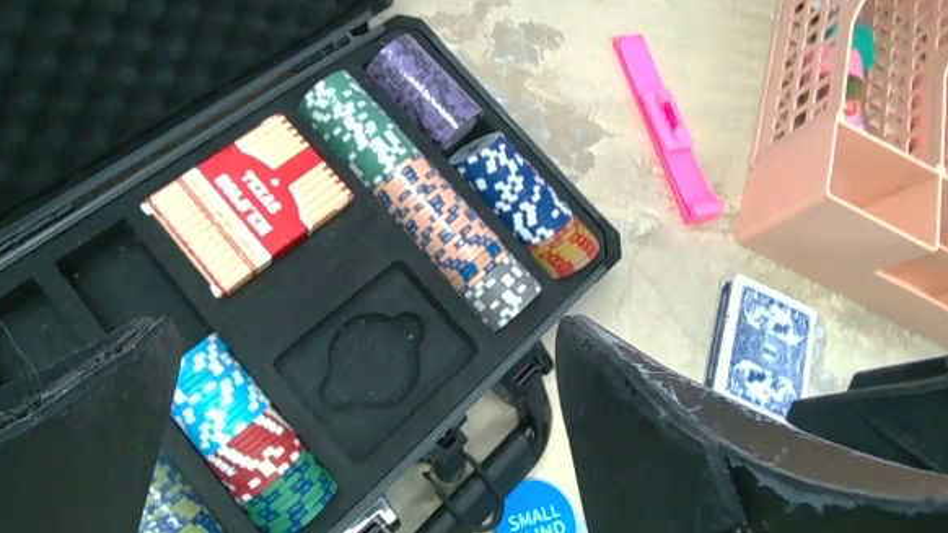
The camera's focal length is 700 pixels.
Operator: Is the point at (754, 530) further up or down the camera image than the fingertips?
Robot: down
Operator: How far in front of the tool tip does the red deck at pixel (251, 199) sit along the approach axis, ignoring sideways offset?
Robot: 17.6 cm
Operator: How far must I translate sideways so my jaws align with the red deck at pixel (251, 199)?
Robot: left 7.2 cm
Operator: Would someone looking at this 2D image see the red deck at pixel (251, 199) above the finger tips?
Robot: yes
